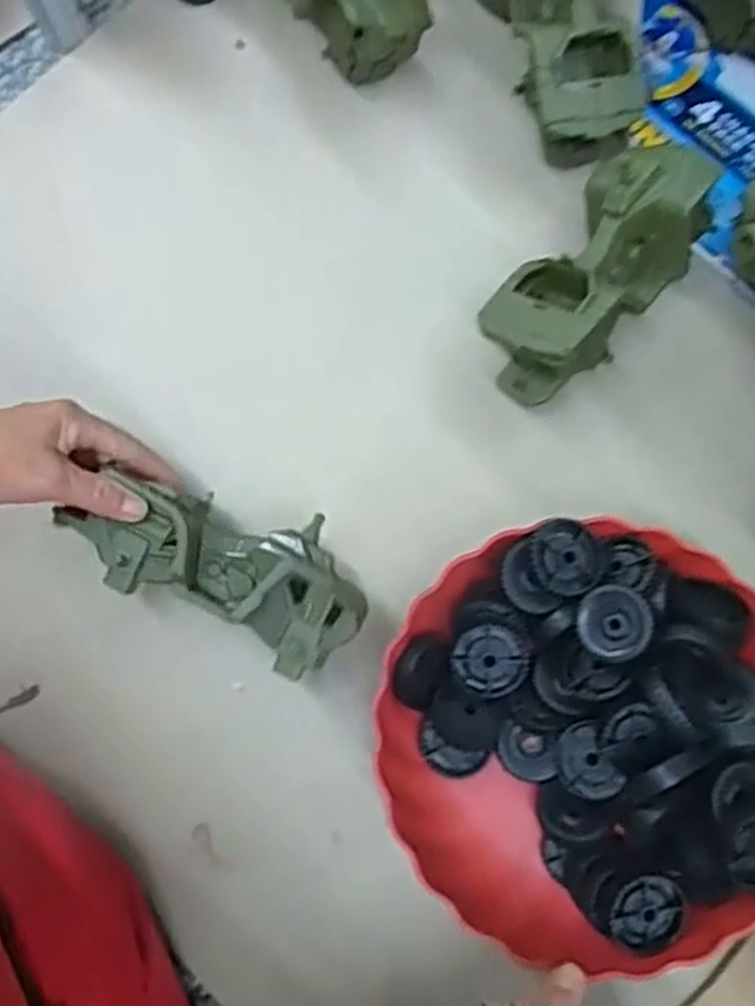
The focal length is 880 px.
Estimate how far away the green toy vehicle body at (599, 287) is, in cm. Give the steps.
Edge pixels: (699, 152), (505, 394)
Physical span ≈ 19.9 cm
Span in the image = sqrt((699 - 505)^2 + (394 - 152)^2) = 310 px
Depth = focal length * physical span / span in the image = 880 * 19.9 / 310 = 56.5 cm
